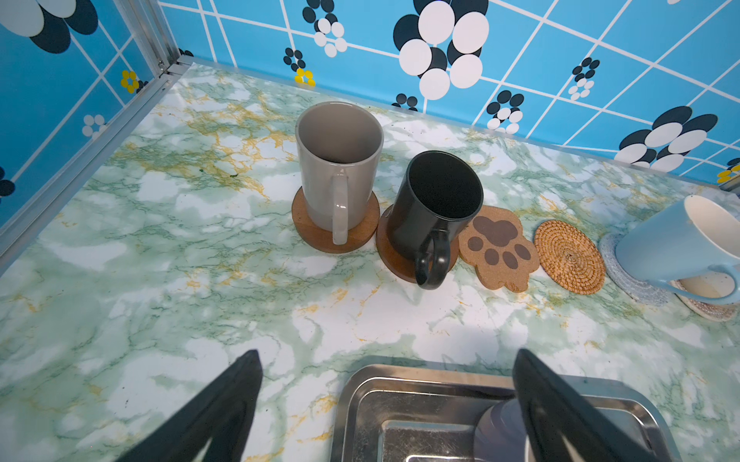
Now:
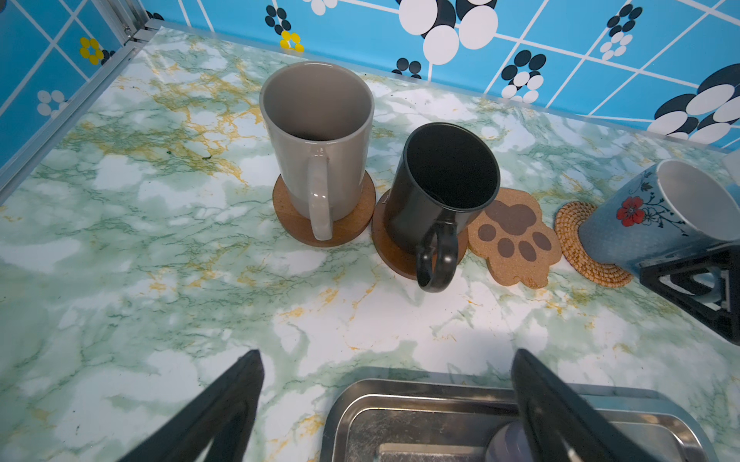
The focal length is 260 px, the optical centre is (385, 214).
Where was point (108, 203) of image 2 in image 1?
[150, 212]
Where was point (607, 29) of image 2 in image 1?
[573, 76]
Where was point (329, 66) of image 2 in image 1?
[347, 105]
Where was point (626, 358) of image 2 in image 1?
[595, 353]
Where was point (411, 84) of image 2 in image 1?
[408, 116]
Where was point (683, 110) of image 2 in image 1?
[643, 143]
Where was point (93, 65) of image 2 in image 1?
[129, 93]
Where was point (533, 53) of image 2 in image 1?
[513, 93]
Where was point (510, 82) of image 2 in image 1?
[494, 116]
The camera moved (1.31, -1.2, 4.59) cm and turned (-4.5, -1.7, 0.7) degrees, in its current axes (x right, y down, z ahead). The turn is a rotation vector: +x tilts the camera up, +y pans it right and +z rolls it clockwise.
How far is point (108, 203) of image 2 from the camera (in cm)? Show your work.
In image 1: (150, 212)
Lens distortion: small
Without the rotation = (150, 212) rotated by (4.5, 1.7, -0.7) degrees = (163, 195)
Parallax in x = 163 - 108 = 55 px
Pixels from centre = 163 - 385 = -222 px
Depth = (focal length × move right - pixels from centre × move ahead) / parallax = (260 × 1.31 - (-222) × 4.59) / 55 = (340.6 - (-1018.98)) / 55 = 1359.58 / 55 = 24.7 cm
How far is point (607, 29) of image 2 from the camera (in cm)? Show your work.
In image 1: (573, 76)
Lens distortion: small, but non-square pixels can throw off triangulation
Depth ≈ 37.4 cm
